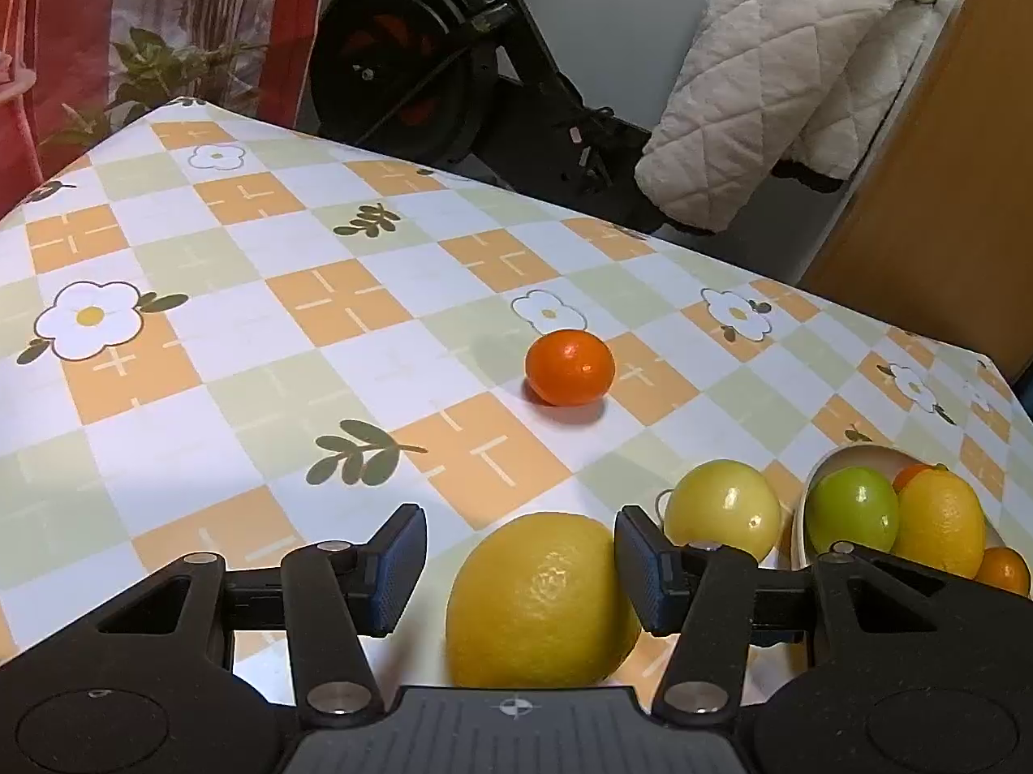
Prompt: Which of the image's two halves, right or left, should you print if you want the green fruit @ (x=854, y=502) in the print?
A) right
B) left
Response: A)

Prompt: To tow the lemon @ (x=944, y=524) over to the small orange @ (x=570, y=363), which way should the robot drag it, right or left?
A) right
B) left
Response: B)

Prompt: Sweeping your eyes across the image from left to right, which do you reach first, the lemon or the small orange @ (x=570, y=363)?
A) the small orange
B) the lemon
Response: A)

